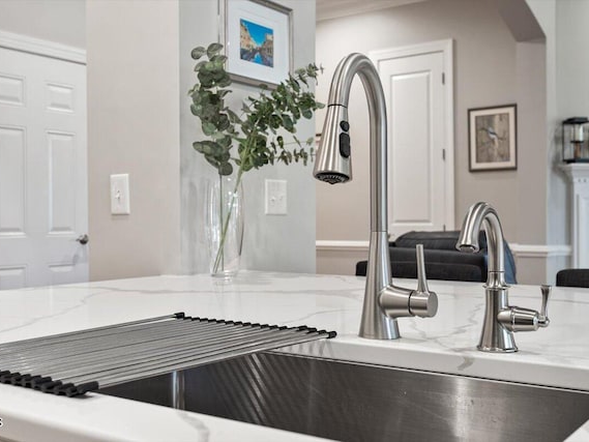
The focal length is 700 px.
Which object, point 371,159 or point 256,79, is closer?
point 371,159

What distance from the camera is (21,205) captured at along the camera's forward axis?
4.08 meters

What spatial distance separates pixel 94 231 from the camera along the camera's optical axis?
6.85ft

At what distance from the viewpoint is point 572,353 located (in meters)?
0.86

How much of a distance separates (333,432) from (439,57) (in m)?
5.20

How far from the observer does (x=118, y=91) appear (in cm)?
204

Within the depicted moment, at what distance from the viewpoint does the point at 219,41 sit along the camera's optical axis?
6.74 ft

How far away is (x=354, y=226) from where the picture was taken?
6.18 meters

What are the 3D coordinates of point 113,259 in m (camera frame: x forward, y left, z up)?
(2.06, 0.53, -0.11)

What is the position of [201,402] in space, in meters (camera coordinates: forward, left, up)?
(1.03, 0.14, -0.27)

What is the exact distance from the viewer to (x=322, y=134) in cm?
82

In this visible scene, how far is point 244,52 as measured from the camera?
213cm

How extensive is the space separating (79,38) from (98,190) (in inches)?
105

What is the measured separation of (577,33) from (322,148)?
5105 mm

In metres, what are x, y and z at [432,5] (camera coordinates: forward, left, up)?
(5.81, -1.15, 1.80)

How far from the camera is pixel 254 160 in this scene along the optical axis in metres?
1.91

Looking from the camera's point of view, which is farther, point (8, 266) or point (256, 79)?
point (8, 266)

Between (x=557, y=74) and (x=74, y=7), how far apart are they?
11.5 feet

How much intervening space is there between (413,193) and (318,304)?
15.4 feet

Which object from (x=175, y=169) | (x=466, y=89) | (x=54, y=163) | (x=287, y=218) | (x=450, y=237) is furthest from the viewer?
(x=466, y=89)

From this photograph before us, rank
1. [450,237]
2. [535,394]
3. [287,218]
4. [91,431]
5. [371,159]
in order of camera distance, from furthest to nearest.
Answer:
1. [450,237]
2. [287,218]
3. [371,159]
4. [535,394]
5. [91,431]

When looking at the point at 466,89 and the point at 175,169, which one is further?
the point at 466,89

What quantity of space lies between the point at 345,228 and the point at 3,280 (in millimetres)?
3116
